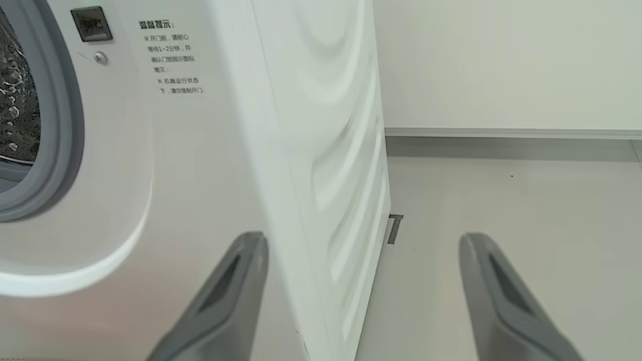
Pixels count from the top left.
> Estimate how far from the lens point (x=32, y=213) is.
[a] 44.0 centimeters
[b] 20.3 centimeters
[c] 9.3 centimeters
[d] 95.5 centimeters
[a]
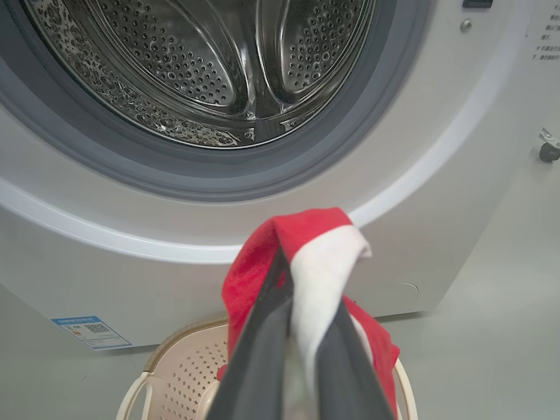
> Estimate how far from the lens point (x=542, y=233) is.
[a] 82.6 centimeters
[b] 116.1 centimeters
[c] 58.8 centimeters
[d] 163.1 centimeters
[c]
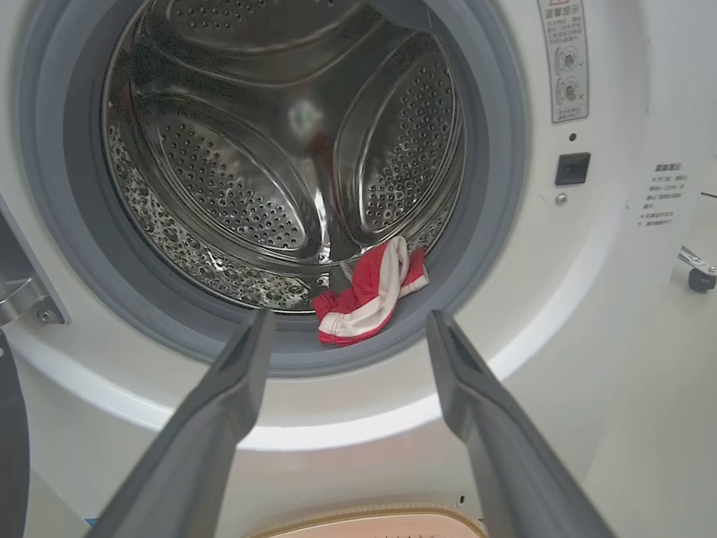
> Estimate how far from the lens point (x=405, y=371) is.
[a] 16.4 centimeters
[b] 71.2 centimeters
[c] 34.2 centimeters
[c]
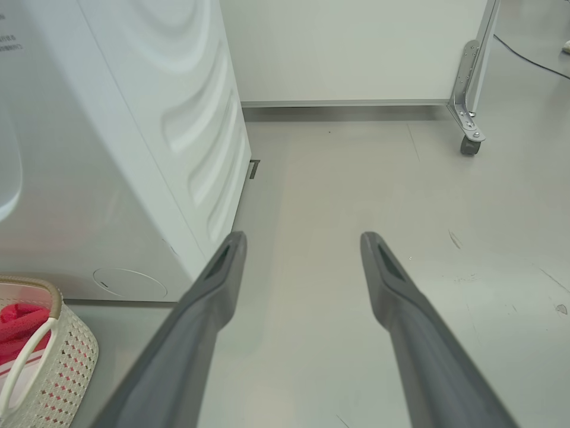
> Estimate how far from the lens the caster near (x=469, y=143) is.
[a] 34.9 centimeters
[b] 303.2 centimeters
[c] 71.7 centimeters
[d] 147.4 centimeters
[c]
